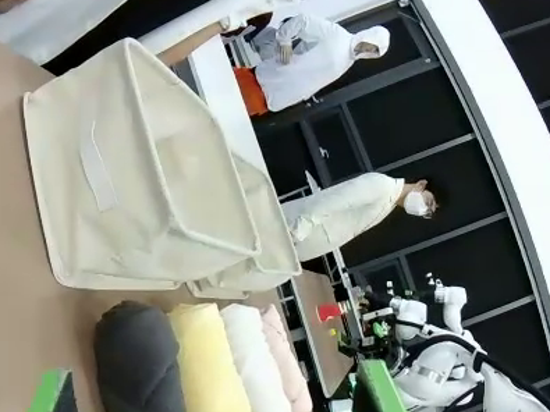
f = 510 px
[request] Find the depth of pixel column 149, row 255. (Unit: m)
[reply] 0.46 meters
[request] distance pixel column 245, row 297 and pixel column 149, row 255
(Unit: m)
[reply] 0.53 meters
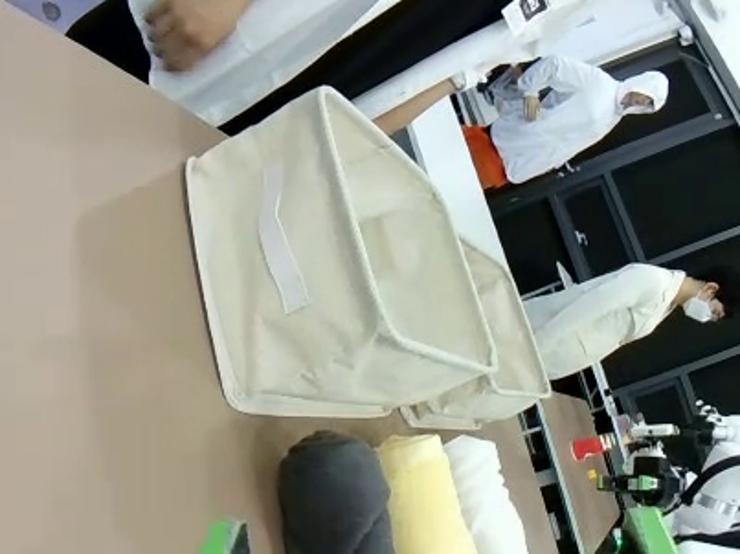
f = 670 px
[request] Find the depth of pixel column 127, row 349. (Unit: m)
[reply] 0.40 meters
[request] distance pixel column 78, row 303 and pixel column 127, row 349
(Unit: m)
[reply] 0.04 meters
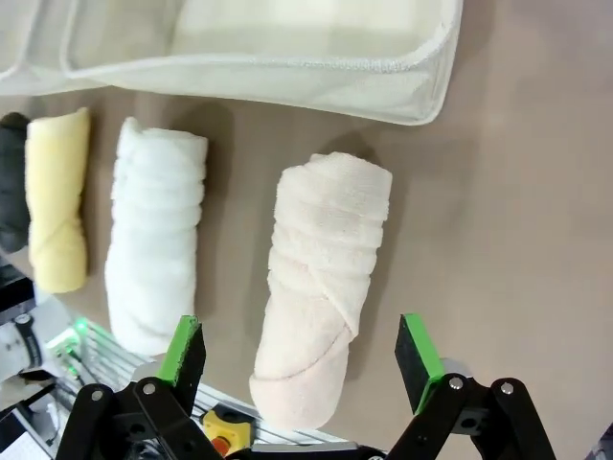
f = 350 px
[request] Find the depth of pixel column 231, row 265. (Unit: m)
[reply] 0.32 meters
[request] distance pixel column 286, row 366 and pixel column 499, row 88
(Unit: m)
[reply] 0.26 meters
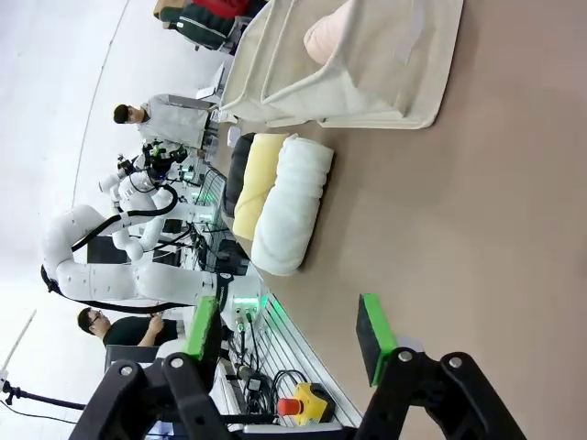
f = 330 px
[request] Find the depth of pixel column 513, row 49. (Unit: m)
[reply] 0.23 meters
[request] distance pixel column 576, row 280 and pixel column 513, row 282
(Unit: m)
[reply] 0.05 meters
